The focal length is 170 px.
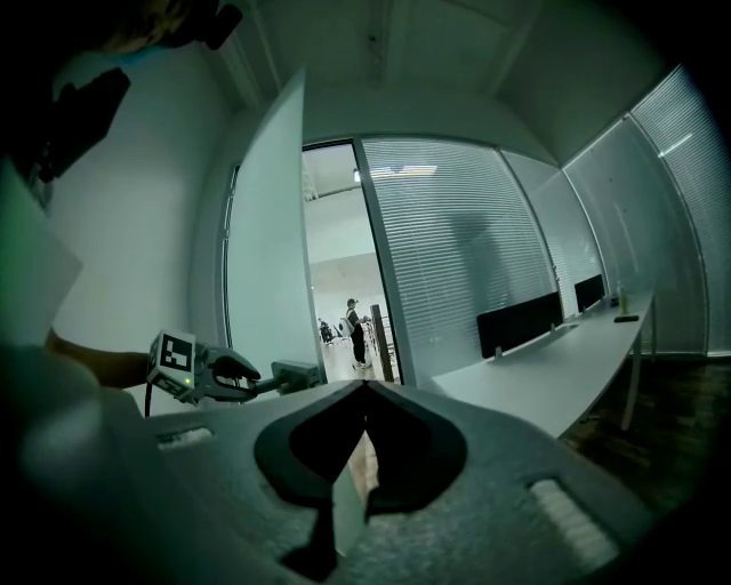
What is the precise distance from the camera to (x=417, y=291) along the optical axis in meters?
0.859

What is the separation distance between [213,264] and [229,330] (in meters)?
0.409

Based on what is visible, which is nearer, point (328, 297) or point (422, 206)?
point (422, 206)

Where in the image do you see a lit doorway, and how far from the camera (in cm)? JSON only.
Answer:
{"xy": [342, 285], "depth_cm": 289.9}

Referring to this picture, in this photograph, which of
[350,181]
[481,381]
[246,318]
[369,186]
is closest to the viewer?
[481,381]

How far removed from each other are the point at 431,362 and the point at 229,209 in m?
1.521

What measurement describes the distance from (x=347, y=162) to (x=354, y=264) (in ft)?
5.216

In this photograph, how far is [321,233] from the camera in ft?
9.018

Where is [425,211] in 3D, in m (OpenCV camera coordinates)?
(0.330, -0.461, 0.925)

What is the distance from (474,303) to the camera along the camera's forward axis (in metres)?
0.864

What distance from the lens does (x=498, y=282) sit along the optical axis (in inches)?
34.92

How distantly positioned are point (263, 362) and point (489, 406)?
994 millimetres

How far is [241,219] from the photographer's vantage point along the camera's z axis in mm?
865

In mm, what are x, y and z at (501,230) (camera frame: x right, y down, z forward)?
(883, -403, 939)

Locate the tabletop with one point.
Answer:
[548,366]

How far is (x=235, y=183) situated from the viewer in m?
0.913

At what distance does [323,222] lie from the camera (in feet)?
9.105

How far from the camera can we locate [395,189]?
3.071ft

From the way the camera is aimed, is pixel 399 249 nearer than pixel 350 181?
Yes
